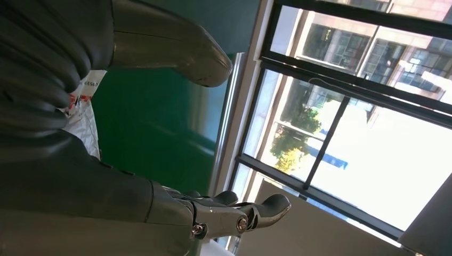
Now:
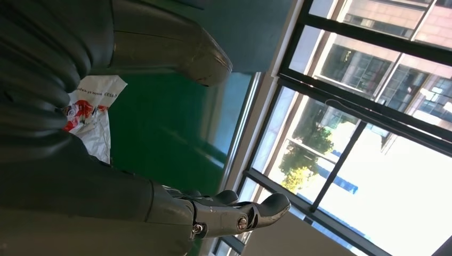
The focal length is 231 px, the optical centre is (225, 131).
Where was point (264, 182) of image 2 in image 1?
[257, 166]
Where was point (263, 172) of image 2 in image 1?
[255, 156]
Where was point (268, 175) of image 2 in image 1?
[261, 159]
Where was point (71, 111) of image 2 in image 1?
hidden
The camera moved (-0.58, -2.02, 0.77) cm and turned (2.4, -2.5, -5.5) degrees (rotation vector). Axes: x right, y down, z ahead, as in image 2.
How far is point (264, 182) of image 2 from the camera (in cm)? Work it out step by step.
Same point in image 1: (257, 166)
Lens distortion: small
With the camera's turn undone = (257, 166) rotated by (-2.4, 2.5, 5.5) degrees = (264, 180)
Disparity in y = 180 - 182 = -2 px, too small to triangulate
Depth by eye ≈ 255.8 cm
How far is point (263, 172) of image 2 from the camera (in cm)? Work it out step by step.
Same point in image 1: (255, 156)
Lens distortion: small
With the camera's turn undone = (255, 156) rotated by (-2.4, 2.5, 5.5) degrees = (262, 169)
Disparity in y = 169 - 172 = -3 px, too small to triangulate
Depth by eye ≈ 264.2 cm
